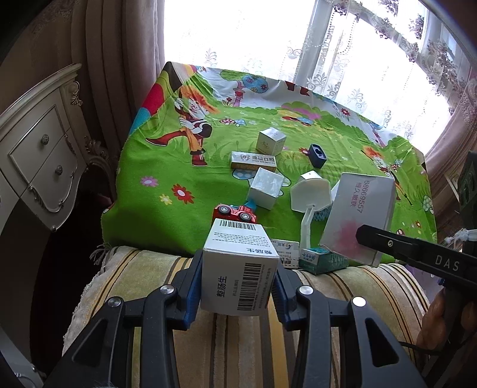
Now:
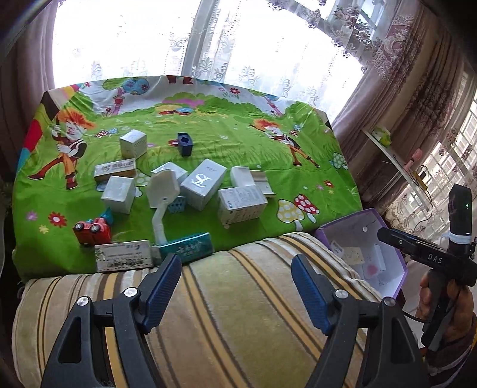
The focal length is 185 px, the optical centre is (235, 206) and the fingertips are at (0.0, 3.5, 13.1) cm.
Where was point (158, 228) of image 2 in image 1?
[307, 233]
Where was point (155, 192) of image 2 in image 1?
[300, 197]
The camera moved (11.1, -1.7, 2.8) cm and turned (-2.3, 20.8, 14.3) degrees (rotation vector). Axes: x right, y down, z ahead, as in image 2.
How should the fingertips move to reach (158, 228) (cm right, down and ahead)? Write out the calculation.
In image 1: (307, 233)
Lens distortion: too large to triangulate
Depth by eye ≈ 22.1 cm
Right of the camera ≈ -9.8 cm
Down from the camera ≈ 2.8 cm
Offset = (right, down, depth) − fingertips = (-9.8, 2.8, 22.1) − (0.0, 3.5, 13.1) = (-9.8, -0.7, 9.0) cm
Would closing now pinch that exact spot? no
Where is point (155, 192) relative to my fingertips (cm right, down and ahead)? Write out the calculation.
In image 1: (300, 197)
Lens distortion: too large to triangulate
Depth by eye ≈ 25.1 cm
Right of the camera ≈ -11.7 cm
Down from the camera ≈ -2.0 cm
Offset = (right, down, depth) − fingertips = (-11.7, -2.0, 25.1) − (0.0, 3.5, 13.1) = (-11.7, -5.5, 12.0) cm
Would closing now pinch that exact spot? no
